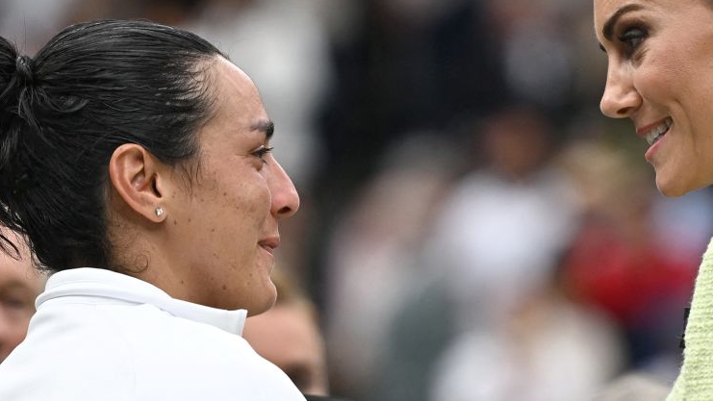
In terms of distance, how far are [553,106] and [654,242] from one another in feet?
8.47

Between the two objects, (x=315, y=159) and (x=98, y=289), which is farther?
(x=315, y=159)

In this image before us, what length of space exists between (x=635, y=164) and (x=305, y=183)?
2.27 meters

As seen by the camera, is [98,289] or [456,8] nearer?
[98,289]

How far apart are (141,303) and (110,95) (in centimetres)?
32

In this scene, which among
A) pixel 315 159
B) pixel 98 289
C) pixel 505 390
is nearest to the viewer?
pixel 98 289

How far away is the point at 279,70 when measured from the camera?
20375 millimetres

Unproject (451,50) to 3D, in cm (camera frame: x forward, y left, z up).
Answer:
(2163, -57, 90)

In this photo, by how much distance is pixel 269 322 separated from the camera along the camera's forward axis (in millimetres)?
8429

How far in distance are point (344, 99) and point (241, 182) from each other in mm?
16741

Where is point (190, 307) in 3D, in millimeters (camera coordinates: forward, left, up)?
(4552, 210, -134)

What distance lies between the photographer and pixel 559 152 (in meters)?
20.1

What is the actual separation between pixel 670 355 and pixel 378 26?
14.5ft

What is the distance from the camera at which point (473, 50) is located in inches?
845

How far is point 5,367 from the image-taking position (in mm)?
4487

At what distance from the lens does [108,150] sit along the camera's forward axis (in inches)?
184

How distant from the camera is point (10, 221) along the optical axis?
4817 millimetres

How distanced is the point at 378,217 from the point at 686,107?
1481 centimetres

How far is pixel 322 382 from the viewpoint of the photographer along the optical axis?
900 centimetres

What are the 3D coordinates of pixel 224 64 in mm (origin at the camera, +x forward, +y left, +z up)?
(4922, 179, 185)

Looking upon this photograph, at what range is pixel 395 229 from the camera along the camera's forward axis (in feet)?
63.5

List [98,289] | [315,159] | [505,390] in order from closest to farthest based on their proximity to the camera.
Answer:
[98,289] → [505,390] → [315,159]

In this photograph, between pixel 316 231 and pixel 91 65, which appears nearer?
pixel 91 65
